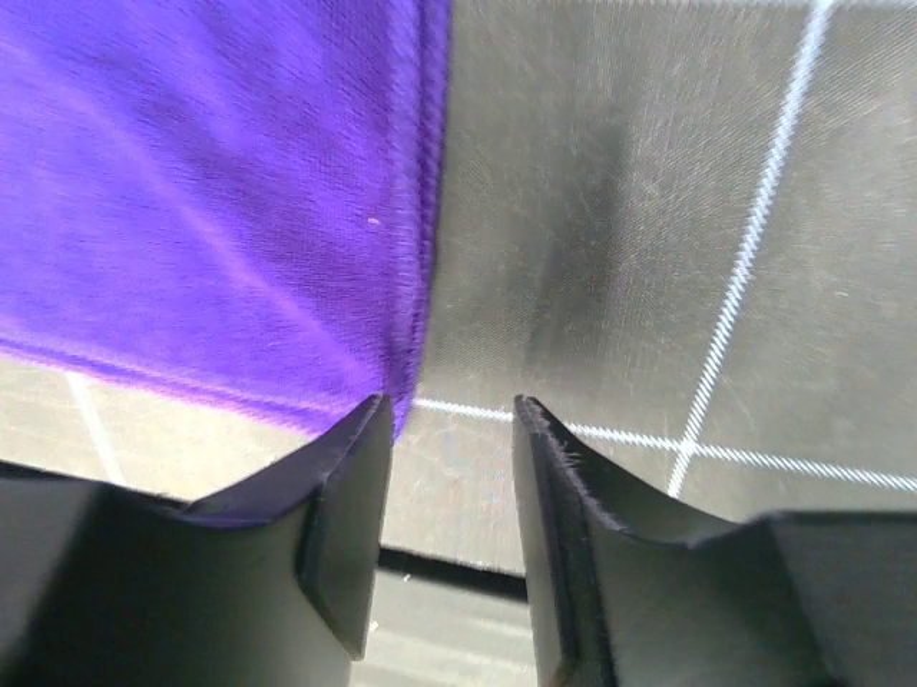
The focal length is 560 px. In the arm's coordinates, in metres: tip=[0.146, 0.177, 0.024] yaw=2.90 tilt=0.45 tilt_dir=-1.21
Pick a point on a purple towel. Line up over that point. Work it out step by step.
Purple towel: pixel (221, 165)
Where the gripper would land: (466, 378)
Offset right in the image ~ -0.064 m
Offset up in the image ~ 0.058 m
Image right, in the arm's axes = (cos(yaw), sin(yaw)) = (cos(2.90), sin(2.90)) = (-0.971, 0.239)
Image up, in the arm's axes = (-sin(yaw), cos(yaw)) = (-0.239, -0.971)
Move = offset right * image right + offset up * image up = -0.064 * (-0.971, 0.239) + 0.058 * (-0.239, -0.971) = (0.048, -0.072) m
Goal = tip + move = (0.146, 0.177) + (0.048, -0.072) = (0.194, 0.105) m
Length of the move = sqrt(0.048**2 + (-0.072)**2) = 0.087 m
Lined up already (within 0.02 m)? 0.087 >= 0.02, so no
